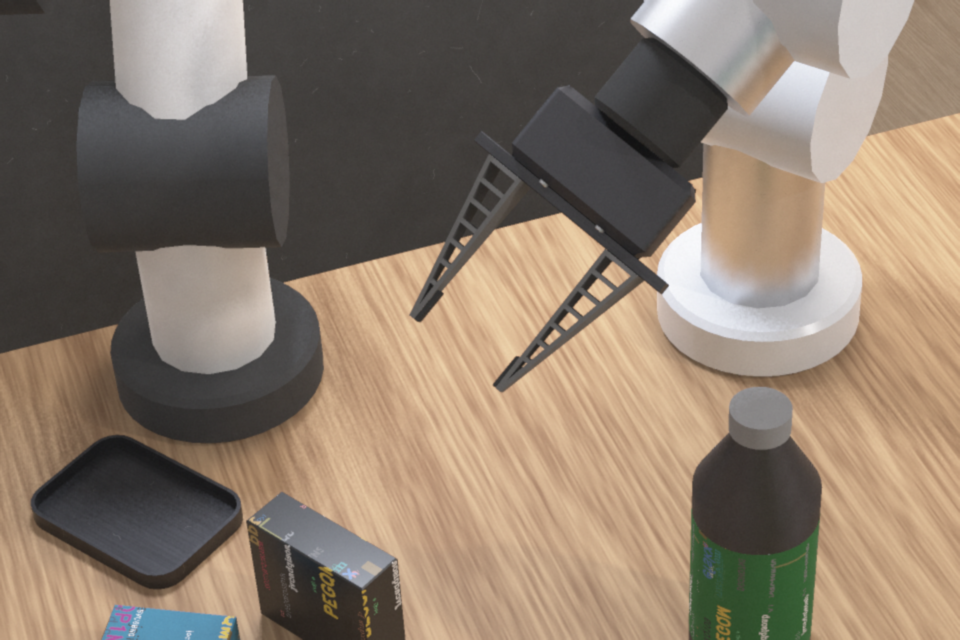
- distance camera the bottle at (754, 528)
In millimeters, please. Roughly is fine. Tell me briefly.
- 1049 millimeters or so.
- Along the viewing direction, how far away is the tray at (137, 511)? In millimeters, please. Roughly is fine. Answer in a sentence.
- It's roughly 1239 millimeters from the lens.
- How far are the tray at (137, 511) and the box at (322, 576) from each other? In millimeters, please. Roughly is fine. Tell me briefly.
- ~172 millimeters
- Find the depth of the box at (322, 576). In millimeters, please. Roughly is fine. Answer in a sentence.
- The box at (322, 576) sits about 1111 millimeters away.
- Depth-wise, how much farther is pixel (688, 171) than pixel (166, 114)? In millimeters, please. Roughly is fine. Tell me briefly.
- Around 752 millimeters deeper.
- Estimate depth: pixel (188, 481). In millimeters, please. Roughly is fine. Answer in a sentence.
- I'd say 1256 millimeters.
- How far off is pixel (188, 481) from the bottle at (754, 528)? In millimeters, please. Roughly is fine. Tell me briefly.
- About 363 millimeters, straight-line.
